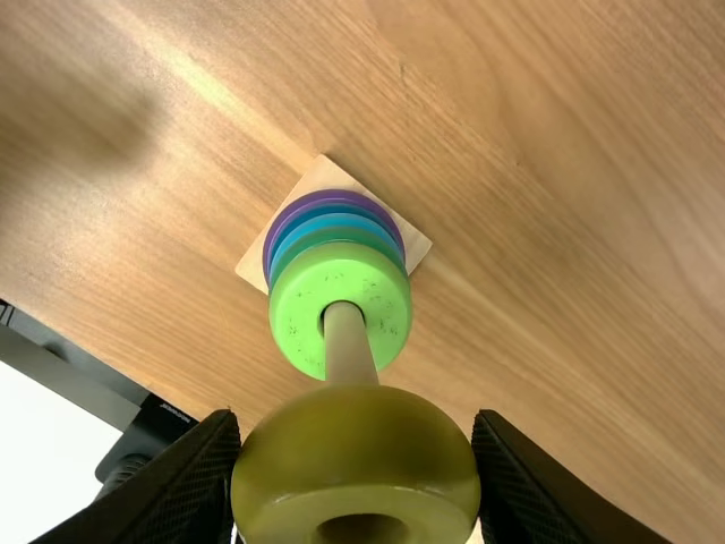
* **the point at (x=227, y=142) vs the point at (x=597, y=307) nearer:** The point at (x=227, y=142)
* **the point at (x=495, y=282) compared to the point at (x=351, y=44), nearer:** The point at (x=351, y=44)
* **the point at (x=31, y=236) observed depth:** 0.26 meters
